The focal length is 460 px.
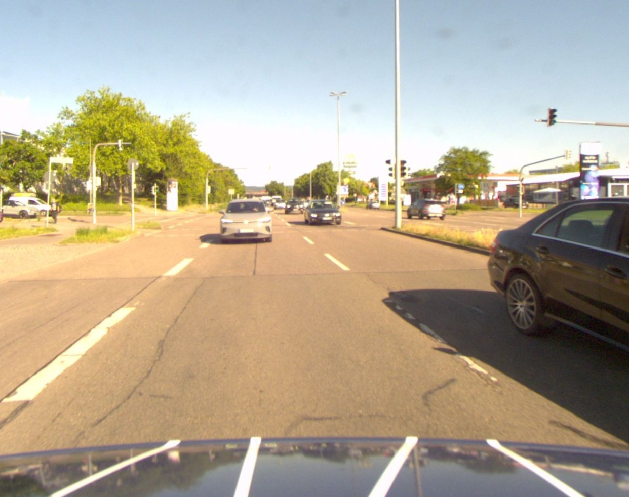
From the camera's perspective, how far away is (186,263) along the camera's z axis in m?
12.2

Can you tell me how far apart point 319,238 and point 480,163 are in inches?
2087

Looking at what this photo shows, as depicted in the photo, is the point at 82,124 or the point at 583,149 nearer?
the point at 583,149

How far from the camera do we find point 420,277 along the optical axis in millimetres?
9706

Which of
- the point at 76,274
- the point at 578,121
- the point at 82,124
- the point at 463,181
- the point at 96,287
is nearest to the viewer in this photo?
the point at 96,287

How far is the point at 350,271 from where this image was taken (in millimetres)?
10441

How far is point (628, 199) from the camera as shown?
58463 mm

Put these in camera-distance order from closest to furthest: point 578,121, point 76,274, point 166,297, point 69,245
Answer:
point 166,297 → point 76,274 → point 69,245 → point 578,121

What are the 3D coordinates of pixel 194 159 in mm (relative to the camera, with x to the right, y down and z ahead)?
(-18329, -13268, 65657)

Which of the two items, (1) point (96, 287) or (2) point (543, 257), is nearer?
(2) point (543, 257)

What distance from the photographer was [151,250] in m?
15.4

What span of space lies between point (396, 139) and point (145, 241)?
11.7 m

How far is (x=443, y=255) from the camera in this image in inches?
509

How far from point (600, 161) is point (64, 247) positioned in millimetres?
58970

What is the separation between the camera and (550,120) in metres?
24.1

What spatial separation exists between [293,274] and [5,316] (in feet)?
18.1

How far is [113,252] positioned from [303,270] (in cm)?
795

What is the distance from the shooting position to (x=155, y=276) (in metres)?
10.2

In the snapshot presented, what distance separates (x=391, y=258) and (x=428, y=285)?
362 centimetres

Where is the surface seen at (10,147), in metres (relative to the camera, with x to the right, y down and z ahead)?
(-32.90, -10.77, 44.95)

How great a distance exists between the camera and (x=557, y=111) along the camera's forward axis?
23816 mm

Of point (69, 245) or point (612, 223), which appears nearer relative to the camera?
point (612, 223)

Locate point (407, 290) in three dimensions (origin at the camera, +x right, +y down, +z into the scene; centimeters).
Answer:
(154, 70, 852)
